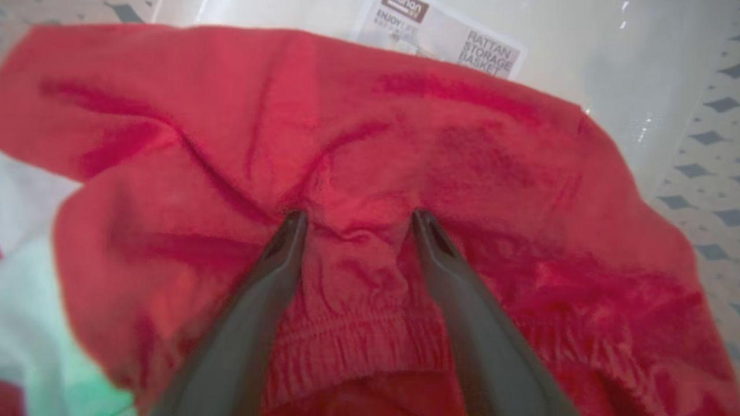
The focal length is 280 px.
pixel [600, 76] camera range = 10.9cm
pixel [566, 25] depth from viewpoint = 10.8cm
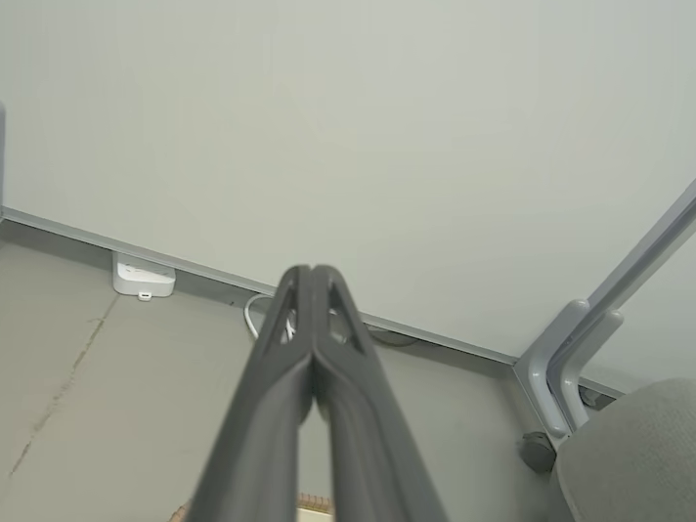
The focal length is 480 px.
pixel [298, 133] camera range = 64.5cm
pixel [596, 305] depth from viewpoint = 86.7cm
